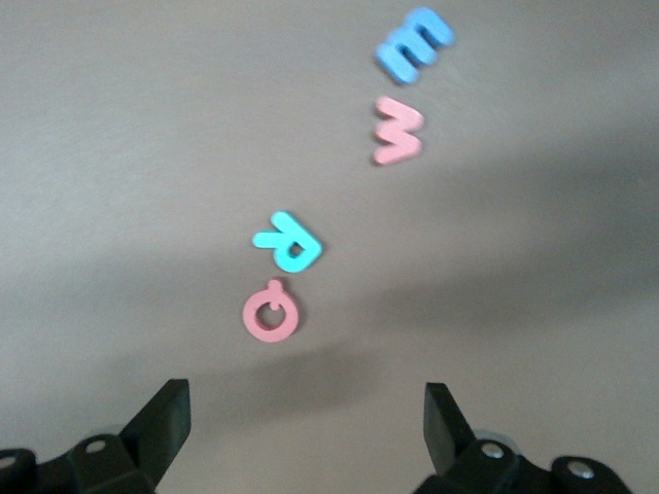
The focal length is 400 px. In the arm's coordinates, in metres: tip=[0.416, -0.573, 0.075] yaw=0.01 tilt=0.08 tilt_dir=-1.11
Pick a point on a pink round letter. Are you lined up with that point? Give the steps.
Pink round letter: at (273, 314)
Going straight down, the gripper lands at: (311, 330)
Gap right in the image ≈ -0.023 m
Gap up in the image ≈ 0.011 m
Image right, in the arm's axes = (cos(yaw), sin(yaw)) = (cos(0.01), sin(0.01)) = (1.000, 0.010)
Image up, in the arm's axes = (-sin(yaw), cos(yaw)) = (-0.010, 1.000)
Move = gap right × image right + gap up × image up = -0.023 × (1.000, 0.010) + 0.011 × (-0.010, 1.000) = (-0.023, 0.011) m
New position = tip + move = (0.416, -0.573) + (-0.023, 0.011) = (0.393, -0.562) m
Distance to move = √((-0.023)² + 0.011²) = 0.025 m
Lined up (within 0.02 m)? 0.025 ≥ 0.02, so no
